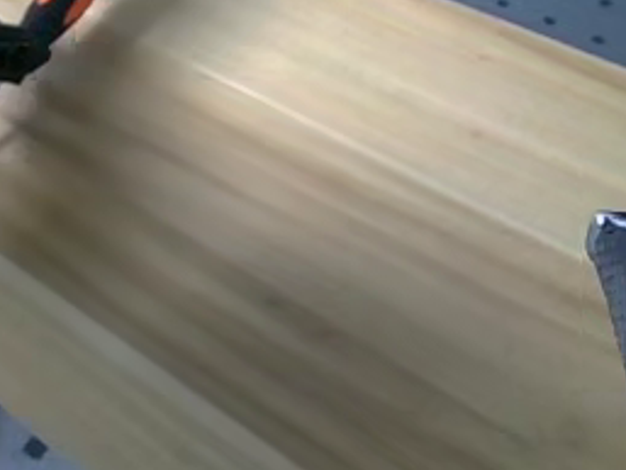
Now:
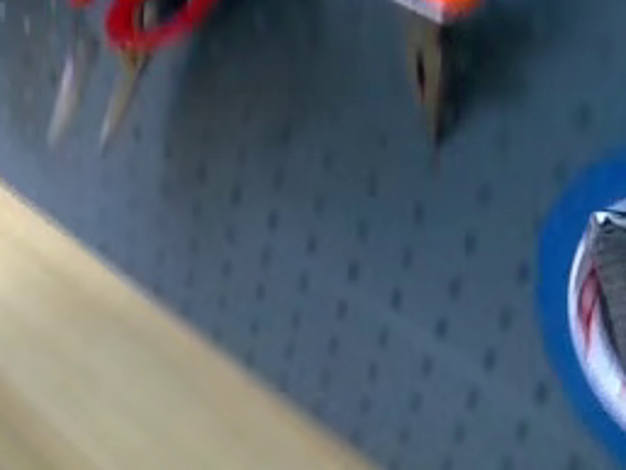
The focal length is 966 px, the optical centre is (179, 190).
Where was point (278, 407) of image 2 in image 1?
out of view
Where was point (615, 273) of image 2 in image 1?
on the gripper
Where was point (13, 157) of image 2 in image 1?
out of view
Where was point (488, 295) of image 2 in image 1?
out of view
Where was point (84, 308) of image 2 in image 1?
out of view
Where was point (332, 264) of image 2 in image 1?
out of view
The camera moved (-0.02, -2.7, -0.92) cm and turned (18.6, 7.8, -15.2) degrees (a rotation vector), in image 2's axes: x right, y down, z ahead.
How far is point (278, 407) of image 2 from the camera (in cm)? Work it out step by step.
In image 1: out of view, so can't triangulate
Depth by eye ≈ 51.7 cm
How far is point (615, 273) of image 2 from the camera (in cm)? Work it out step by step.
In image 1: it moves with the camera, so can't triangulate
Depth by eye ≈ 10.2 cm
